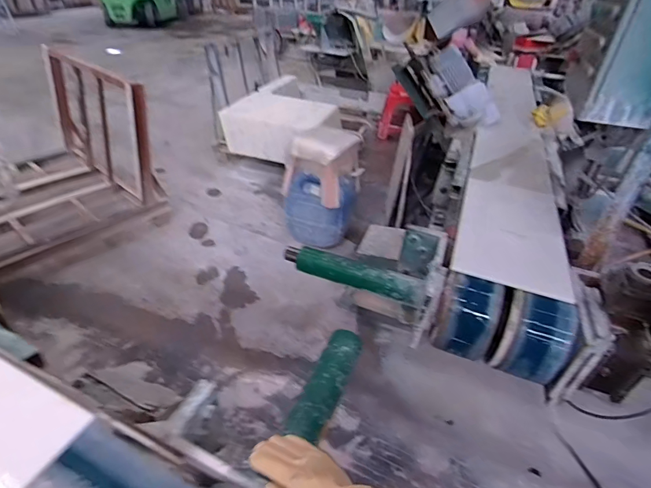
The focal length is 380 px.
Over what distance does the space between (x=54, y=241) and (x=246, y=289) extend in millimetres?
1027

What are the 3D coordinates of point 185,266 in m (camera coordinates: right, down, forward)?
(-0.764, 0.122, 2.037)

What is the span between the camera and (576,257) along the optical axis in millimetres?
1309

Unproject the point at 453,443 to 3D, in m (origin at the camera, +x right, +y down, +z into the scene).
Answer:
(0.465, 0.730, 1.426)

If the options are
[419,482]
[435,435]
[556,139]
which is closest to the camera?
[419,482]

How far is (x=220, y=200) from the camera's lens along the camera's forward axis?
2.694 meters

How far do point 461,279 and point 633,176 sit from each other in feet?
2.003

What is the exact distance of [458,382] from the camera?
161.9cm

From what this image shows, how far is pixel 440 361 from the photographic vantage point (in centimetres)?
163.9

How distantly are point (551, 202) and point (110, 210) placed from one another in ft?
7.816

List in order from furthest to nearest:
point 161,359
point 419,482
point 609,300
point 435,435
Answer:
point 161,359
point 435,435
point 419,482
point 609,300

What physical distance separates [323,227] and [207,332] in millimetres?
920

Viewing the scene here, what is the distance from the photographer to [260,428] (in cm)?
138.5

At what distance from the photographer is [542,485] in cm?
136.0

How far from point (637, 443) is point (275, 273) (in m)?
1.628

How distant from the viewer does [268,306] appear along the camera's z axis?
193.1cm

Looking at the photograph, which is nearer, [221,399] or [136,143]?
[221,399]

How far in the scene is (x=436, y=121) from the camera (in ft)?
7.966

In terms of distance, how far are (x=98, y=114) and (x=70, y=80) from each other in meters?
0.271

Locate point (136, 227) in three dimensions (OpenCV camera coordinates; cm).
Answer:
(-109.7, -9.5, 215.8)

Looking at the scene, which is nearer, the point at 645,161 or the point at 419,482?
the point at 645,161

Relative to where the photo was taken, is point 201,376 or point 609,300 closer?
point 609,300

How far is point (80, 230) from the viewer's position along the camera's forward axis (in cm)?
199.8
